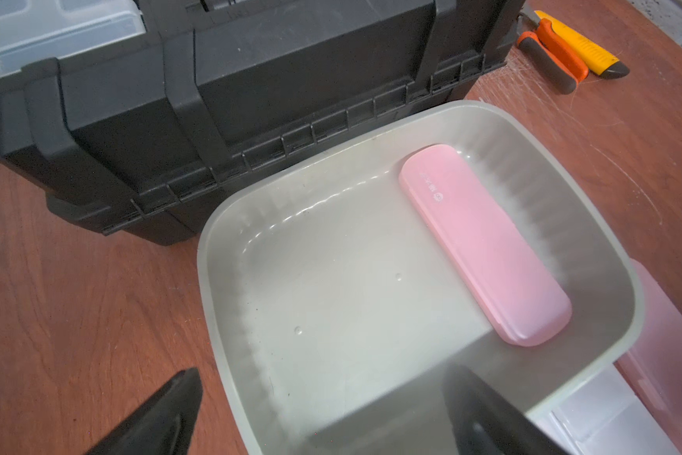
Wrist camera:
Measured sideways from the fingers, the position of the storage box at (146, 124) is 4.2 inches left.
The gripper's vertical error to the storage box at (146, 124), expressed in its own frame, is 2.7 inches up.
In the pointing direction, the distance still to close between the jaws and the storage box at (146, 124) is 4.0 inches.
